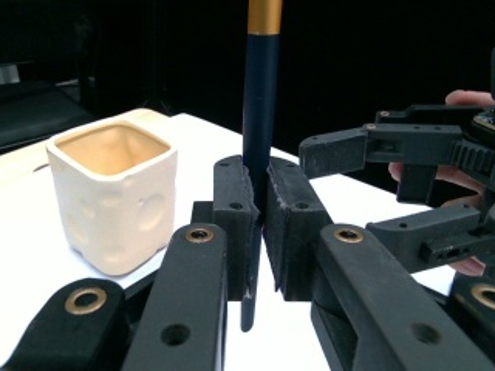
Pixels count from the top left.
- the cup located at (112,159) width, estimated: 0.094 metres
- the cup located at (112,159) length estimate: 0.133 metres
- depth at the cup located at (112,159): 0.317 metres
